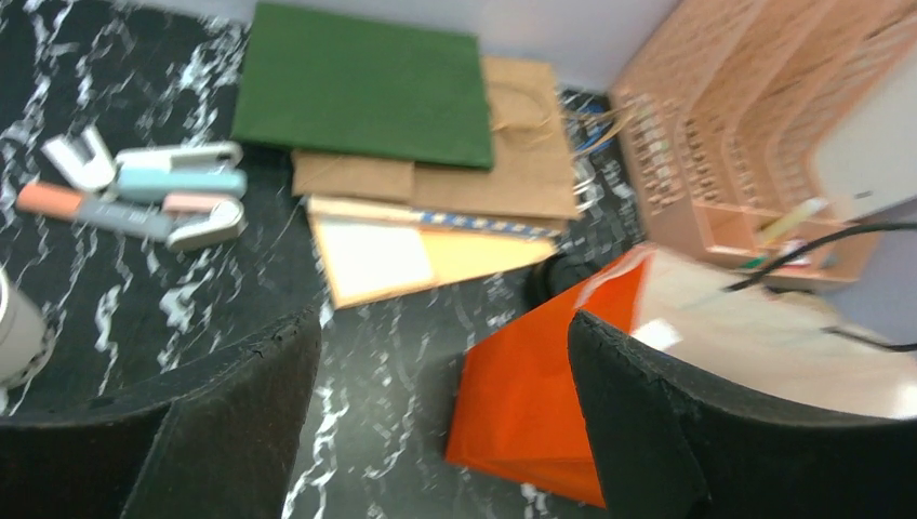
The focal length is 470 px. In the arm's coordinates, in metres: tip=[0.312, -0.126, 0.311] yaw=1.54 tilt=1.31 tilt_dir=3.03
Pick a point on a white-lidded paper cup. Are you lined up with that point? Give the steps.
White-lidded paper cup: at (27, 337)
Where the gripper would land if lowered vertically: (334, 417)
Gap right in the image ≈ -0.217 m
Gap up in the image ≈ 0.037 m
Image right, in the arm's axes = (cos(yaw), sin(yaw)) = (cos(1.54), sin(1.54)) = (0.031, 1.000)
Image up, in the arm's axes = (-sin(yaw), cos(yaw)) = (-1.000, 0.031)
Move = gap right × image right + gap up × image up = -0.217 × (0.031, 1.000) + 0.037 × (-1.000, 0.031) = (-0.044, -0.216) m
Target = tip + move = (0.312, -0.126) + (-0.044, -0.216) = (0.268, -0.342) m
Length of the move = √((-0.044)² + (-0.216)²) = 0.220 m
Lined up (within 0.02 m)? 0.220 ≥ 0.02, so no
